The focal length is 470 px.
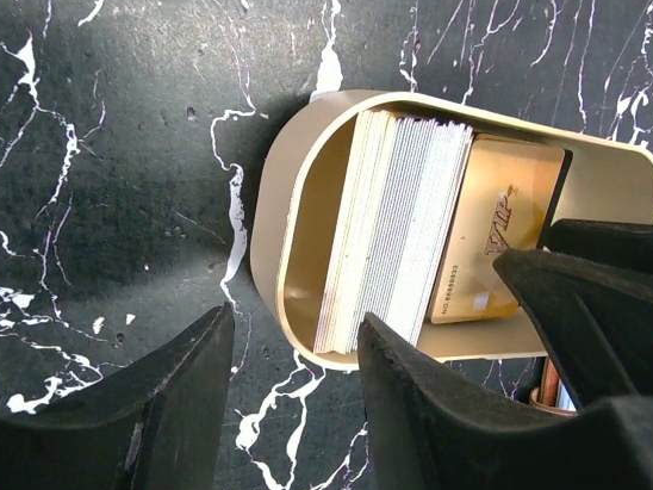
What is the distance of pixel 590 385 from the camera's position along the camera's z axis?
178mm

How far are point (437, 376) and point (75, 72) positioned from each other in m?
0.140

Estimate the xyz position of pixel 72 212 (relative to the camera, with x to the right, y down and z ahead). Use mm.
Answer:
(-89, -11, 158)

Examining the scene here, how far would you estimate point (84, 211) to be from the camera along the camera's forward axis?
159 millimetres

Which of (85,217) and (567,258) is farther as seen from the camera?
(567,258)

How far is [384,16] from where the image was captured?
18.4 centimetres

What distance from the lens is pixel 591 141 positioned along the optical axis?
0.625 ft

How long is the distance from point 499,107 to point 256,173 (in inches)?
4.73

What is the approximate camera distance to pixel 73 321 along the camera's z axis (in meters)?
0.170

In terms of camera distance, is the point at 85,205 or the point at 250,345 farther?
the point at 250,345

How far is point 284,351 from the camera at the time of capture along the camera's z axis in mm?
216

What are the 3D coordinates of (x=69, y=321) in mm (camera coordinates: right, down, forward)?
(-97, 29, 169)

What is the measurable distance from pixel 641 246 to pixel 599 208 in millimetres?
54

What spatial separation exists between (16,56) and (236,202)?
0.085 metres

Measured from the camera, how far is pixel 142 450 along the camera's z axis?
63mm

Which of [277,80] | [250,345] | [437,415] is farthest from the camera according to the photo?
[250,345]

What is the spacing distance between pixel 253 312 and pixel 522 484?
0.165 meters

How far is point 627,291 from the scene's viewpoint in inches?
6.31

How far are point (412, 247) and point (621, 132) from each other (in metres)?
0.173

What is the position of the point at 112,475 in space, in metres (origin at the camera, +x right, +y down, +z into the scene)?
(-0.026, 0.028, 0.053)

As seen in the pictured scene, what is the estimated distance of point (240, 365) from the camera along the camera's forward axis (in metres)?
0.208

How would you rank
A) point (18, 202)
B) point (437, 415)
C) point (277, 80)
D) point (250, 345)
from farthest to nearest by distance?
1. point (250, 345)
2. point (277, 80)
3. point (18, 202)
4. point (437, 415)
